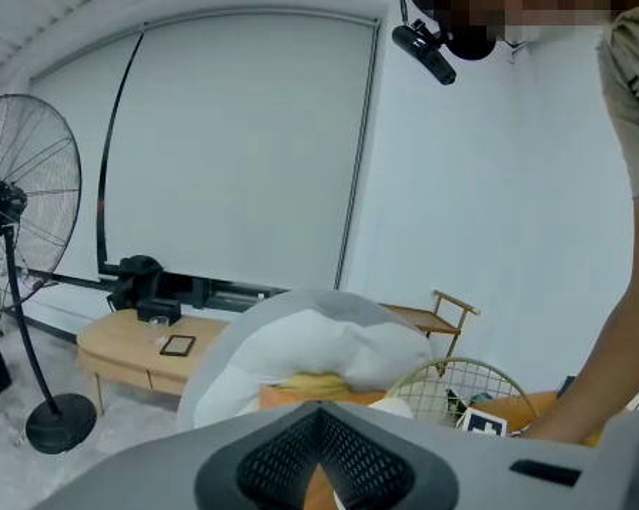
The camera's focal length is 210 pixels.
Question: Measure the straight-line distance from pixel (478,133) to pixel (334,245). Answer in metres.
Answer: About 1.14 metres

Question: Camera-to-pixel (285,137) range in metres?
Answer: About 1.23 metres

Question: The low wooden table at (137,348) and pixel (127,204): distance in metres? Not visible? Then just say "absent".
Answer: About 1.08 metres

